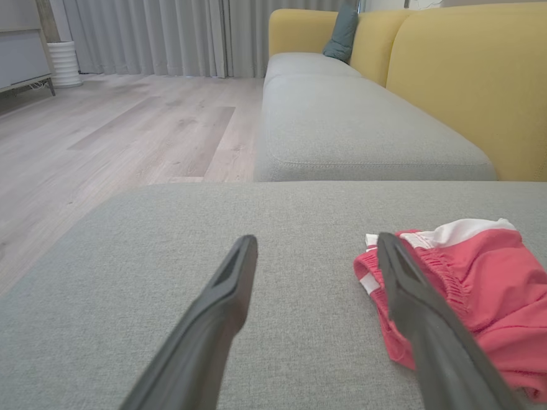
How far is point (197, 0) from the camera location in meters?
3.286

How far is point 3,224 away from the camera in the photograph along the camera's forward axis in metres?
1.063

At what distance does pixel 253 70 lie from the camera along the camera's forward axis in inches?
142.54

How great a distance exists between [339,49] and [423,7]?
0.656m

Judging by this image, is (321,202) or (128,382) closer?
(128,382)

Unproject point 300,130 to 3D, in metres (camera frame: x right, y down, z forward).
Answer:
(0.066, -0.179, 0.734)

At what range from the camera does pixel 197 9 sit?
332.2 cm

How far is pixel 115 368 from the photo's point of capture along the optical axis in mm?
224

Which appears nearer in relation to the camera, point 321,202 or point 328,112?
point 321,202

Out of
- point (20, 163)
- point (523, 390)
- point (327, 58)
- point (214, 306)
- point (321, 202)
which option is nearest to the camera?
point (214, 306)

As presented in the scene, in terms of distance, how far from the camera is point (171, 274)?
30.2cm

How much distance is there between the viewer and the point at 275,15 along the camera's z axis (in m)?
2.601

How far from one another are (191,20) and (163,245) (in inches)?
145.77

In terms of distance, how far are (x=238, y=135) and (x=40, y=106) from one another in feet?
5.273

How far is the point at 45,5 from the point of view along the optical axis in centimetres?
275.7

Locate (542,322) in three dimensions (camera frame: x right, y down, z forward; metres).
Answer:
(0.183, 0.080, 0.177)

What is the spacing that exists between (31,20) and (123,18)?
2.829 feet
